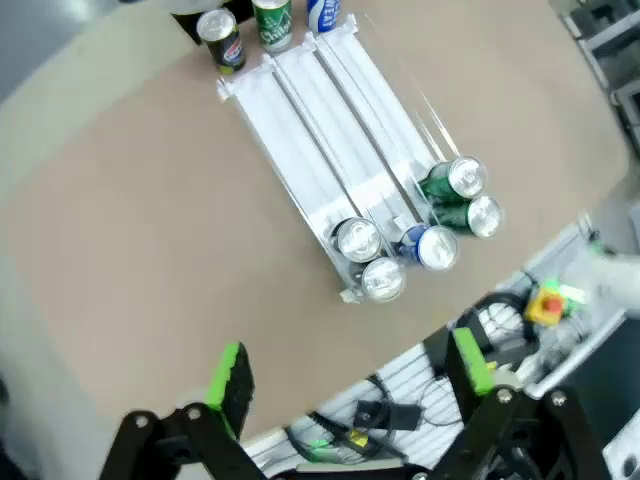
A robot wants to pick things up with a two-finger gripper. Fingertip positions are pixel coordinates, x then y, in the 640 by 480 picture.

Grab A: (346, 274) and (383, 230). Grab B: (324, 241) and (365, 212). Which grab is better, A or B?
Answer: A

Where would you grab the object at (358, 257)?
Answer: [[345, 272], [386, 245]]

